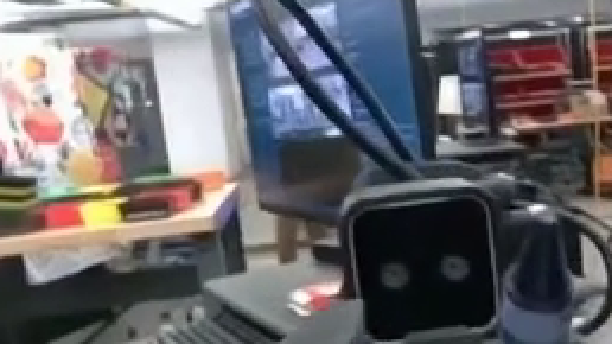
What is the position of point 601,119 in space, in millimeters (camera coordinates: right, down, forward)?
(2045, -365, 5102)

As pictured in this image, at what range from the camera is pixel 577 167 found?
525.7 cm

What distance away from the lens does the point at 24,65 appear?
418.5 centimetres

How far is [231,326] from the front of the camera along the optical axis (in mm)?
1336

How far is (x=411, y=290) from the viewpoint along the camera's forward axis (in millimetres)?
232

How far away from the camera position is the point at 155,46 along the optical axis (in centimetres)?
483.6

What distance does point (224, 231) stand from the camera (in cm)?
251.7

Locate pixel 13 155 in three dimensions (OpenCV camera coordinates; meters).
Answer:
(-1.419, -0.075, 4.074)

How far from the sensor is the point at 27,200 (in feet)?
7.938

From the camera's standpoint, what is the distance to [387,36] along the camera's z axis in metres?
1.003

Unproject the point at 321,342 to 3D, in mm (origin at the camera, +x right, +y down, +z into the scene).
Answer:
(2, 20, 90)

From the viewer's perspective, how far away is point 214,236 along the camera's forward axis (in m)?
2.450

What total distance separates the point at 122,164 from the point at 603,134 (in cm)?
318.9
